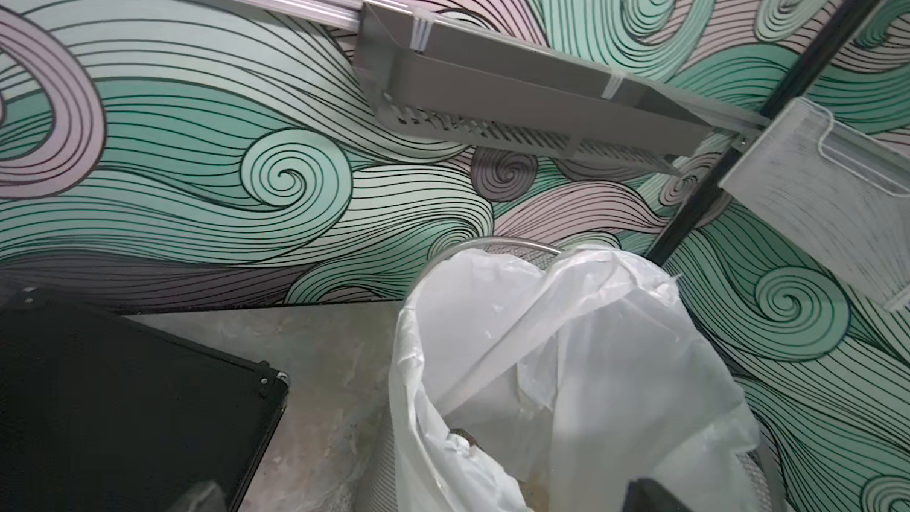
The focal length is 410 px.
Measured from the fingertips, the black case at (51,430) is 42.1 centimeters away.
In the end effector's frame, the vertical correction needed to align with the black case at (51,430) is 19.1 centimeters down.
